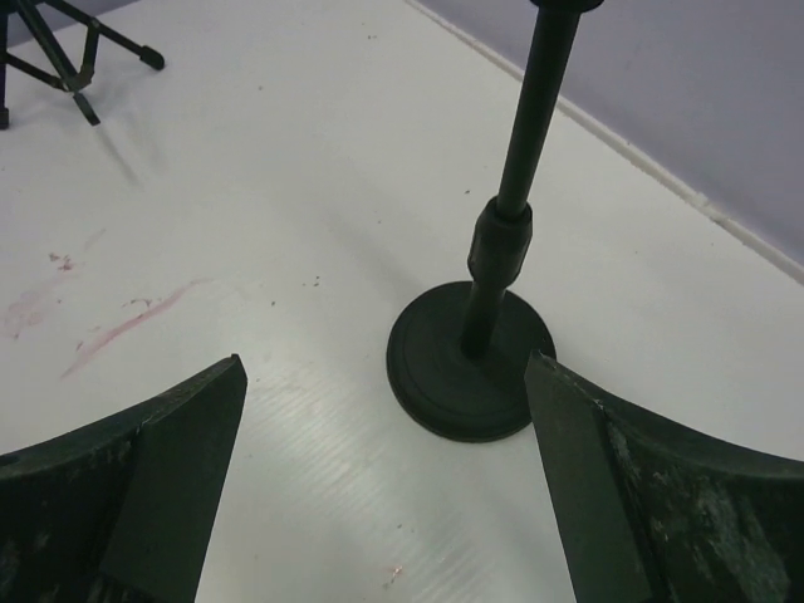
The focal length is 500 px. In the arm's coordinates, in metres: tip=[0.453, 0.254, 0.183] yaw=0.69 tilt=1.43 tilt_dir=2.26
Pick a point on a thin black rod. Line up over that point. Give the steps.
Thin black rod: at (554, 34)
Going straight down, the gripper lands at: (391, 486)
Error right in the image ≈ 0.047 m
Error up in the image ≈ 0.071 m
Image right, in the arm's axes = (cos(yaw), sin(yaw)) = (cos(0.69), sin(0.69)) = (0.771, 0.637)
Image up, in the arm's axes = (-sin(yaw), cos(yaw)) = (-0.637, 0.771)
Move = error right · image right + error up · image up = 0.047 · (0.771, 0.637) + 0.071 · (-0.637, 0.771) = (-0.009, 0.085) m
New position = tip + move = (0.453, 0.254) + (-0.009, 0.085) = (0.444, 0.339) m
Distance to move = √((-0.009)² + 0.085²) = 0.085 m
Lined up before moving (within 0.02 m)? 0.085 ≥ 0.02, so no
